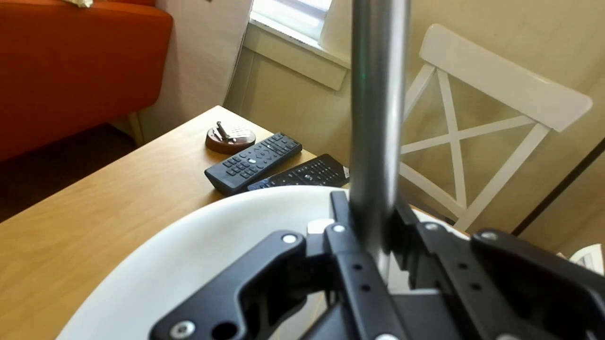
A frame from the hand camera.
Between the point at (329, 244) and the point at (586, 157), the greater distance from the camera belongs to the point at (586, 157).
Between the point at (32, 200) and the point at (481, 22), the one more in the foreground is the point at (481, 22).
The depth of the point at (239, 38) is 113cm.
The distance between the lens and the point at (589, 240) is 105cm.
The distance between the lens and the point at (424, 175) is 111cm.
The direct distance between the point at (481, 22) and the point at (32, 200) works out to 149cm.
